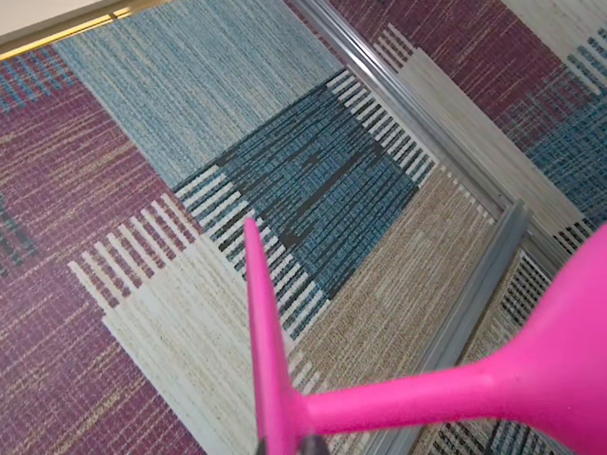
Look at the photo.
Depth of the surface at (1, 30) from the viewer? A rough figure will do. Tell me briefly.
It's 56 cm away.

How far does the camera sit from the surface at (134, 44)? A rough figure will do. Tell me briefly.
Roughly 64 cm from the viewpoint.

Give me the range from the camera to the surface at (443, 187). A rough figure will do. Tell me briefly.
I'd estimate 82 cm.

